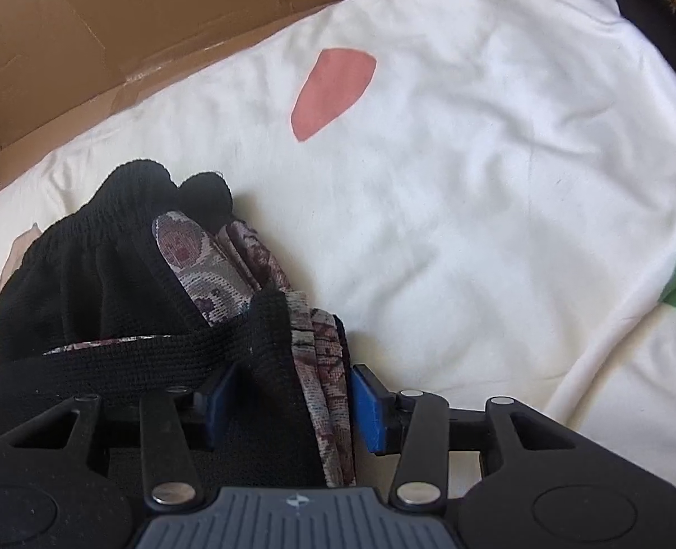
[request] Give the depth of point (143,83) relative to the camera.
[reply] approx. 14.5 inches
[request] Checking: how far is the sheet seen at (472,174) from my camera right now?
[reply] approx. 7.3 inches
[request] How far does point (119,320) lie from the point of view of this shot?
[reply] approx. 5.8 inches
